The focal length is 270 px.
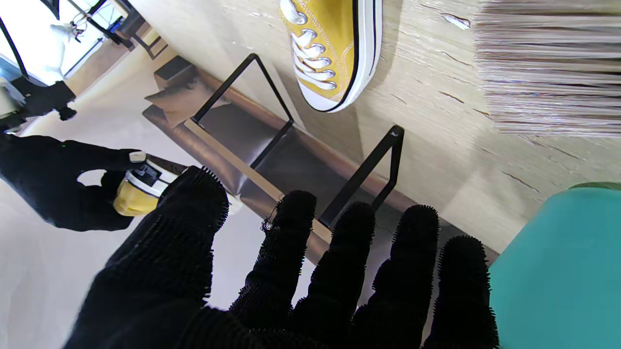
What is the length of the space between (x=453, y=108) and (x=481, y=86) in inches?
1.58

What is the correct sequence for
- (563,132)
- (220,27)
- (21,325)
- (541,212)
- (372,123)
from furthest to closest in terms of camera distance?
1. (21,325)
2. (220,27)
3. (372,123)
4. (541,212)
5. (563,132)

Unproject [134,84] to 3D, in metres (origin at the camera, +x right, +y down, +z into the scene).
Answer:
(-0.492, -0.295, 0.768)

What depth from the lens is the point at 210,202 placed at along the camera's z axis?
0.080 meters

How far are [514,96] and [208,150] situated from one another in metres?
0.621

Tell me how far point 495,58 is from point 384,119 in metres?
0.162

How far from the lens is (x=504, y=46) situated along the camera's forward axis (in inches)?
6.32

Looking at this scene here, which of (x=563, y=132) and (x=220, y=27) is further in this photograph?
(x=220, y=27)

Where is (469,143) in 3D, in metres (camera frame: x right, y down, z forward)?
(0.162, -0.041, 0.259)

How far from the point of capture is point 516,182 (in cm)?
25.6

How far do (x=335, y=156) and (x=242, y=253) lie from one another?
29.4 centimetres

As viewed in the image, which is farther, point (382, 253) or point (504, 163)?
point (382, 253)

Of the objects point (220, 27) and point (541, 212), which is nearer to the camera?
point (541, 212)

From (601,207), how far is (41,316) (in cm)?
90.1

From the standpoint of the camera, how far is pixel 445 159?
312 millimetres

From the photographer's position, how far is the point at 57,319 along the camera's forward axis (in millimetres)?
555

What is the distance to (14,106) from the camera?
0.233m

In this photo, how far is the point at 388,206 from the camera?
516 mm

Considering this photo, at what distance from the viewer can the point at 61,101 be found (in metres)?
0.258

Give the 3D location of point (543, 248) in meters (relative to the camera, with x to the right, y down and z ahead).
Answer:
(0.171, 0.045, 0.187)

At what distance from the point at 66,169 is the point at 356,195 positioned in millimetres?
446

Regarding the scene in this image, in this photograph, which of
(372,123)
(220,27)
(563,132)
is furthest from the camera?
(220,27)

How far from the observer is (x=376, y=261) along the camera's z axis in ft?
1.611
